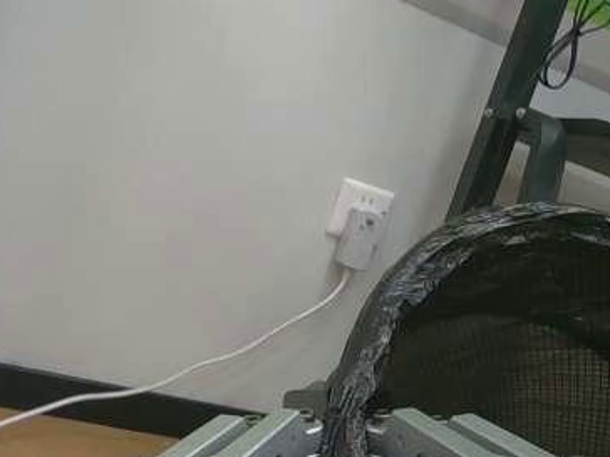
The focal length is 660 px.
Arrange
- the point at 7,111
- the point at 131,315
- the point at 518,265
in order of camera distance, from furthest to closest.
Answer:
the point at 131,315, the point at 7,111, the point at 518,265

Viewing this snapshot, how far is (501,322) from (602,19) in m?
0.907

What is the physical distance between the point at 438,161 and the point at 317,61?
238 millimetres

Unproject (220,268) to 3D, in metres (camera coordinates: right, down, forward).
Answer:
(-0.119, 0.057, 0.928)

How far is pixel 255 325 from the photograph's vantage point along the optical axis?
3.147ft

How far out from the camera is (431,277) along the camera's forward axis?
8.75 inches

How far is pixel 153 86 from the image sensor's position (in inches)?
33.66

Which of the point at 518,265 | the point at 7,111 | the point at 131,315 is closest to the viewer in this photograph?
the point at 518,265

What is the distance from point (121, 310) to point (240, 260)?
0.177 meters

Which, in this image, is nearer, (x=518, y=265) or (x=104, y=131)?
(x=518, y=265)

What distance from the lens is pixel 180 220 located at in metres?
0.899

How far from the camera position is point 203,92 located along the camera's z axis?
87.5 cm

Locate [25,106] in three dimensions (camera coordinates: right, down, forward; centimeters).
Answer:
(-34.6, -15.1, 81.7)

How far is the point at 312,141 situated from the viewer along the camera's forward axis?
0.930 meters

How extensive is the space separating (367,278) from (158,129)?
0.374 meters

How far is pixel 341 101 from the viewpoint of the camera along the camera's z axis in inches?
36.60

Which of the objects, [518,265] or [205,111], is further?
[205,111]

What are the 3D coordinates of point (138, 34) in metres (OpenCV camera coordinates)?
(-0.210, -0.245, 0.838)

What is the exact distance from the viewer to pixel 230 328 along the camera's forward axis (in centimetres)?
94.9

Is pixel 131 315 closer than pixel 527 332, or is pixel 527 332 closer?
pixel 527 332

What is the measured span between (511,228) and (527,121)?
1.980 ft

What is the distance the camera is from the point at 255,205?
0.924 metres

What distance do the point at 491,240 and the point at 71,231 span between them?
726mm
